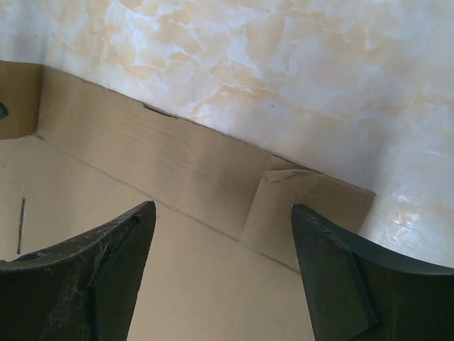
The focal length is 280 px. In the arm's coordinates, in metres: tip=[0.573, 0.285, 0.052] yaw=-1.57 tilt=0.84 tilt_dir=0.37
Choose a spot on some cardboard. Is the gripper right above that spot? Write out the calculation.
Cardboard: at (21, 78)
Spot straight below the gripper: (235, 201)
Gap right in the picture: about -0.160 m
Gap up in the picture: about 0.081 m
Picture right, in the arm's axes = (cos(yaw), sin(yaw)) = (cos(-1.57), sin(-1.57)) = (0.001, -1.000)
Picture up, in the arm's axes = (-sin(yaw), cos(yaw)) = (1.000, 0.001)
Move = gap right * picture right + gap up * picture up = -0.160 * (0.001, -1.000) + 0.081 * (1.000, 0.001) = (0.081, 0.160) m
Target = tip + move = (0.573, 0.285) + (0.081, 0.160) = (0.654, 0.445) m
Distance to move = sqrt(0.081^2 + 0.160^2) = 0.179 m
Lined up (within 0.02 m)? 0.179 >= 0.02, so no
